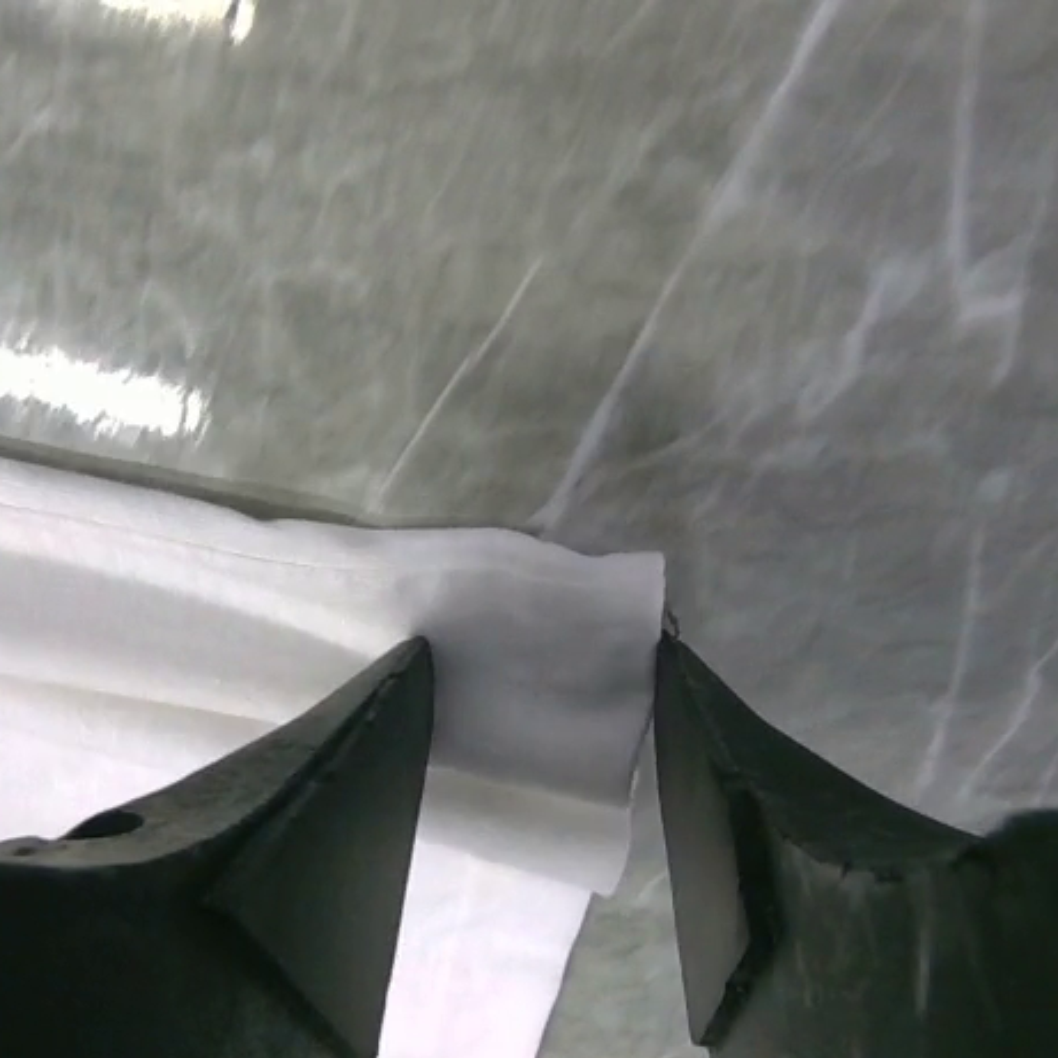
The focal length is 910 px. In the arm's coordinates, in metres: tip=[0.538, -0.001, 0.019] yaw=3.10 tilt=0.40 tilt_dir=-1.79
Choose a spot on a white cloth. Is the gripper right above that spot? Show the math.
White cloth: at (51, 641)
Going straight down, the gripper lands at: (538, 646)
Gap right in the picture ≈ -0.080 m
Gap up in the picture ≈ 0.004 m
Picture right, in the arm's axes = (cos(yaw), sin(yaw)) = (cos(3.10), sin(3.10)) = (-0.999, 0.042)
Picture up, in the arm's axes = (-sin(yaw), cos(yaw)) = (-0.042, -0.999)
Move = gap right × picture right + gap up × picture up = -0.080 × (-0.999, 0.042) + 0.004 × (-0.042, -0.999) = (0.080, -0.007) m
Target = tip + move = (0.538, -0.001) + (0.080, -0.007) = (0.618, -0.008) m
Distance to move = √(0.080² + (-0.007)²) = 0.080 m
Lined up (within 0.02 m)? 0.080 ≥ 0.02, so no
